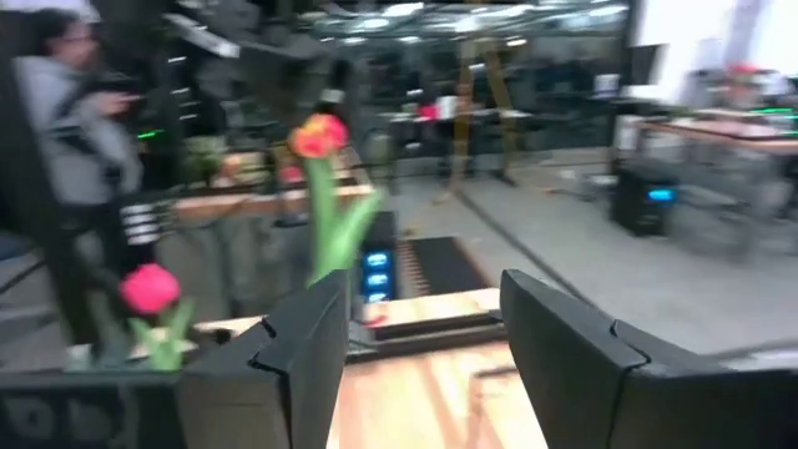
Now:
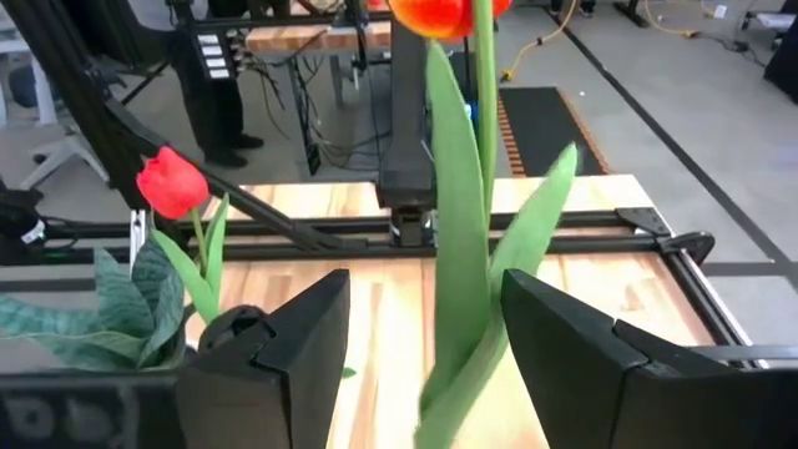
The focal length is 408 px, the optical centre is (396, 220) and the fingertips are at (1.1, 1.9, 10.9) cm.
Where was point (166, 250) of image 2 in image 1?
[137, 330]
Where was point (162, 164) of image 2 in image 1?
[148, 273]
